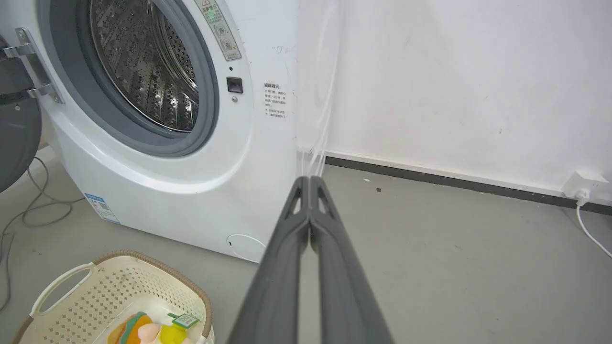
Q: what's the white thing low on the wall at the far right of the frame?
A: It looks like a white power outlet or adapter with a cable plugged into it.
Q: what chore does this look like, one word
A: Laundry
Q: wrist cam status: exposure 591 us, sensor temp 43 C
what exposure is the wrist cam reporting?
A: The wrist cam is reporting an exposure of 591 us.
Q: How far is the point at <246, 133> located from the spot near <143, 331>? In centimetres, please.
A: ~41.7 centimetres
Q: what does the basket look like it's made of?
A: The basket looks like it's made of plastic.
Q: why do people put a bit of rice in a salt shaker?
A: The rice soaks up moisture so the salt doesn't clump.
